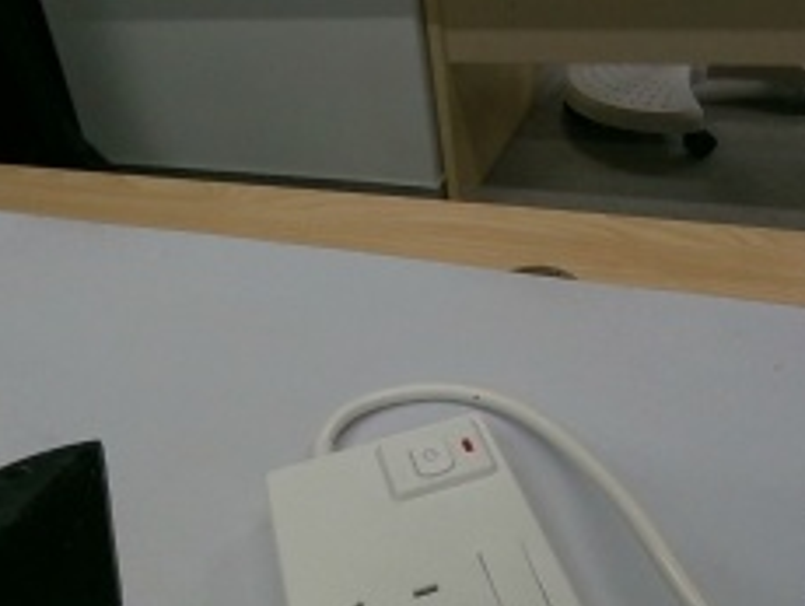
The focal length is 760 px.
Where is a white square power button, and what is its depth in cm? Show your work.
Location: (439, 457)
Edges: (387, 471), (488, 442)
Size in pixels = √((488 − 387)² + (471 − 442)²) = 105 px
Physical size ≈ 3.8 cm
Distance = focal length × physical size ÷ size in pixels = 760 × 3.8 ÷ 105 = 27.5 cm
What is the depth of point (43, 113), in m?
1.395
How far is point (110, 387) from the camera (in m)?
0.373
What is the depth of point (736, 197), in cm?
149.2
